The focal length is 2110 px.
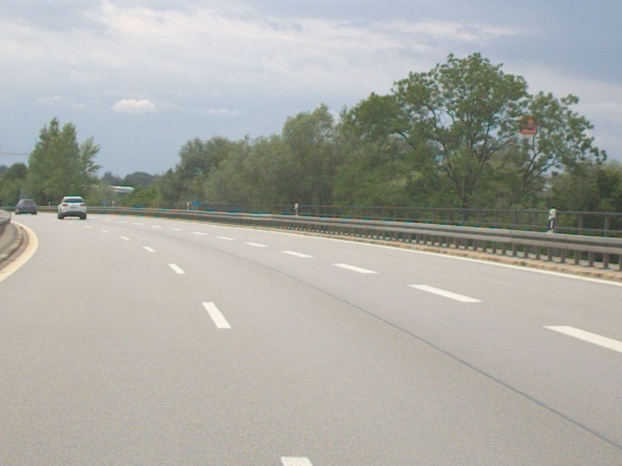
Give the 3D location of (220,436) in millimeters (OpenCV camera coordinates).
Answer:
(-571, 1284, 13417)

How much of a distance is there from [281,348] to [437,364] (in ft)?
8.14

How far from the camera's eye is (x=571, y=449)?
12.8 meters

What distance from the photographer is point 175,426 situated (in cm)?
1384

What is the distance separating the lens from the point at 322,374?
58.2ft

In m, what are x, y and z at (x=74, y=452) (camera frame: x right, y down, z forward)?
(-1.40, 1.29, 12.50)

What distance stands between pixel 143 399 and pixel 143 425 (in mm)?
1624

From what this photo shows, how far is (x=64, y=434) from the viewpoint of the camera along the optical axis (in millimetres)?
13278

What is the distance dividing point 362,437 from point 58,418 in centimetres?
221

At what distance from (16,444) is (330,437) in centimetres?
204

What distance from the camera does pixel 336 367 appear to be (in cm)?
1859

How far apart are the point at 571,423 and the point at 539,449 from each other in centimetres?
163

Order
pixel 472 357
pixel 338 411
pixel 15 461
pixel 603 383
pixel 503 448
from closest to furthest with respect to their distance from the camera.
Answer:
pixel 15 461 < pixel 503 448 < pixel 338 411 < pixel 603 383 < pixel 472 357

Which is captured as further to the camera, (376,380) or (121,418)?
(376,380)

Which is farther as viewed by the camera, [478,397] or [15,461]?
[478,397]

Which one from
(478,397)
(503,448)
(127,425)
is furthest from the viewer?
(478,397)

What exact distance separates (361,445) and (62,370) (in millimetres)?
5832

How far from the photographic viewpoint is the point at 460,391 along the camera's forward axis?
16.5 m

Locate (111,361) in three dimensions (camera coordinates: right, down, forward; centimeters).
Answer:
(-181, 116, 1914)

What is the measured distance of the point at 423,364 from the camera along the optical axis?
62.7ft

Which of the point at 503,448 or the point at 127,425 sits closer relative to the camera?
the point at 503,448

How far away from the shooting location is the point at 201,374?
1763cm

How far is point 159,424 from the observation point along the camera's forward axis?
13900 mm
